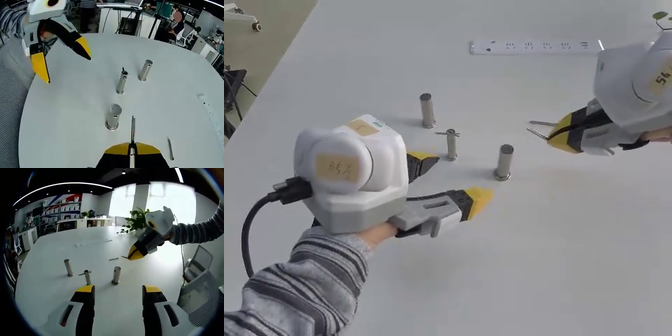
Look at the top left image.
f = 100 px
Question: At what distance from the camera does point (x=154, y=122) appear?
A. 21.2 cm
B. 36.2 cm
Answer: A

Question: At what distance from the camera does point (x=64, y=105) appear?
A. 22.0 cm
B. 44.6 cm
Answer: A

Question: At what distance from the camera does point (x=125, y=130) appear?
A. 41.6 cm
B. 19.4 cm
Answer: B

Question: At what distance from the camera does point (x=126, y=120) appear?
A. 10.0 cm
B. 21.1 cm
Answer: B

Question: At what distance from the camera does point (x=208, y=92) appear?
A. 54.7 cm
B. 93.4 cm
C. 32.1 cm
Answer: C

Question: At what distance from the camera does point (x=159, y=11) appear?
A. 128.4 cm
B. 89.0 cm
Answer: A

